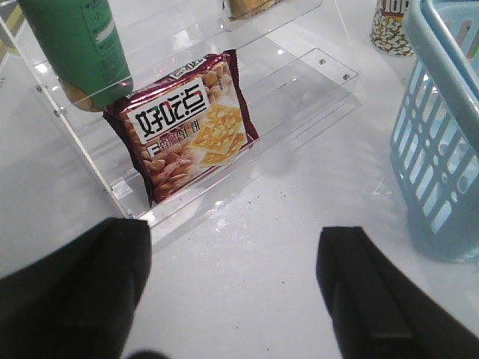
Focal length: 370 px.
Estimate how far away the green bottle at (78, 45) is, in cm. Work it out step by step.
True span ≈ 6.5 cm
Endpoints: (48, 61), (115, 27)
Span in the image = √((115 − 48)² + (61 − 27)²) = 75 px
Depth = focal length × true span ÷ span in the image = 370 × 6.5 ÷ 75 = 32.1 cm
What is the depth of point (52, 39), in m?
0.299
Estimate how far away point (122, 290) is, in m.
0.082
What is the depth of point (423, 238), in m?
0.382
